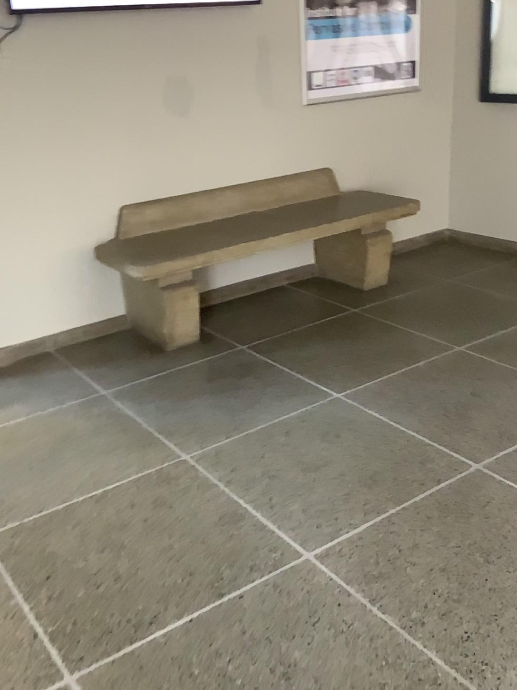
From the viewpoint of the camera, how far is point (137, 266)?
343cm

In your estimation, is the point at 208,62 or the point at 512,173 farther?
the point at 512,173

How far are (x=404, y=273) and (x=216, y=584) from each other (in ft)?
9.00

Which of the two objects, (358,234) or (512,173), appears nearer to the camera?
(358,234)

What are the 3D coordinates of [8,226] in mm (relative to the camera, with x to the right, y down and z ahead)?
(-1118, -528, 3388)

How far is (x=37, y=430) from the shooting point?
2872 mm

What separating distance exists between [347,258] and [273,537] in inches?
87.9

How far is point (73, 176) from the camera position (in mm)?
3497

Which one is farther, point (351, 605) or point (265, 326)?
point (265, 326)

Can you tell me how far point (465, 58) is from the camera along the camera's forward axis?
4511 mm

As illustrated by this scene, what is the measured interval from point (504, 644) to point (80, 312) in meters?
2.57

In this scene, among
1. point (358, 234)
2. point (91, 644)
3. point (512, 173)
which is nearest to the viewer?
point (91, 644)

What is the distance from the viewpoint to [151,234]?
3.61m

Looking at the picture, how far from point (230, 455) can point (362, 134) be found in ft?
8.22

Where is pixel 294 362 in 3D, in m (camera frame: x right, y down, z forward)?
(0.16, 0.08, 3.33)

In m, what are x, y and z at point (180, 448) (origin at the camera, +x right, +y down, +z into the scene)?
(-0.27, 0.36, 2.69)

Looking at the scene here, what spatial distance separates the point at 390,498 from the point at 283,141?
2.39 meters

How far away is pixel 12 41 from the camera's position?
3162 millimetres

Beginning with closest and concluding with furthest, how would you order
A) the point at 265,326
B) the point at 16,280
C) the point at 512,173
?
1. the point at 16,280
2. the point at 265,326
3. the point at 512,173

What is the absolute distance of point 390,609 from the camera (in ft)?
6.26

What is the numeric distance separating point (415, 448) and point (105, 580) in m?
1.12

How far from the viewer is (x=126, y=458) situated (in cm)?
264

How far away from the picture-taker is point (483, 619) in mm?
1858
